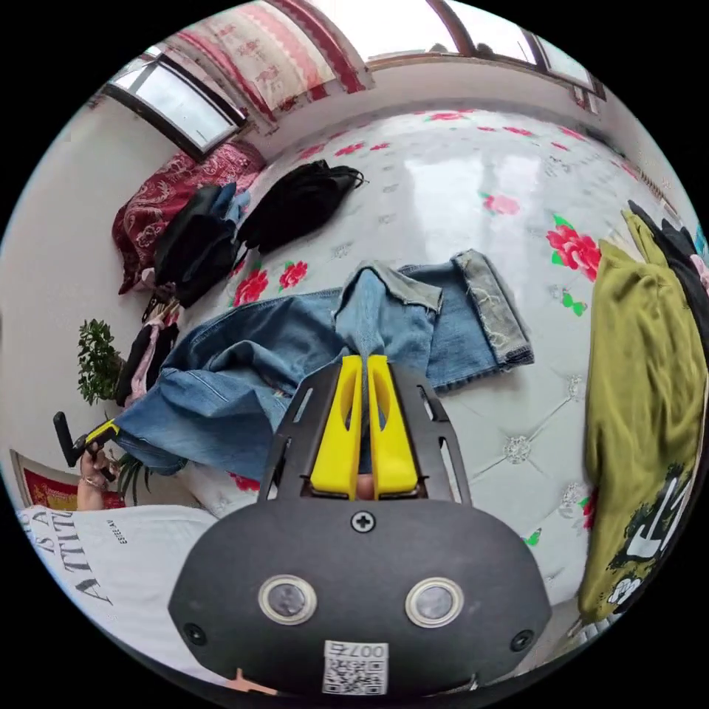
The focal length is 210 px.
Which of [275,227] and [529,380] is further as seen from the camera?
[275,227]

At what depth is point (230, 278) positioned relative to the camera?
1.874ft

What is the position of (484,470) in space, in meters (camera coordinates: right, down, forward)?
(0.149, 0.126, 0.195)

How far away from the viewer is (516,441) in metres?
0.19

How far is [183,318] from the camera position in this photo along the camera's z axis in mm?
673

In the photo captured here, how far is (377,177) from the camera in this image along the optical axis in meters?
0.44

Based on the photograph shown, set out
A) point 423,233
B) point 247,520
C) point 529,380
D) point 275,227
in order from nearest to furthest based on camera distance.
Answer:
1. point 247,520
2. point 529,380
3. point 423,233
4. point 275,227

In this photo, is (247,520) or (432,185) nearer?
(247,520)

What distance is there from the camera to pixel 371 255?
1.159 feet

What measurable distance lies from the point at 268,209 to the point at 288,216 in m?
0.06

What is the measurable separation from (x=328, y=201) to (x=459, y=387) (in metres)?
0.48

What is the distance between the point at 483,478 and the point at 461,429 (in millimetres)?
67

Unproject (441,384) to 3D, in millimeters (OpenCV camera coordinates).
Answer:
(101, 27, 233)

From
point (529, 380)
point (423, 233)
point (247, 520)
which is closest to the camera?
point (247, 520)

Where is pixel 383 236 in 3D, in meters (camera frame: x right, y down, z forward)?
(0.053, -0.242, 0.358)

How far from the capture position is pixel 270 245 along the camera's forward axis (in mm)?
491

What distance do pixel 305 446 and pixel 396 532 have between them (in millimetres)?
42

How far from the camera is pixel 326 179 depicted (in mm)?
366

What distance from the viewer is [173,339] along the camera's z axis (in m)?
0.64

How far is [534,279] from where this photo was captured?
0.741ft

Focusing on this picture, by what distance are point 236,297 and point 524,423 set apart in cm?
67.6
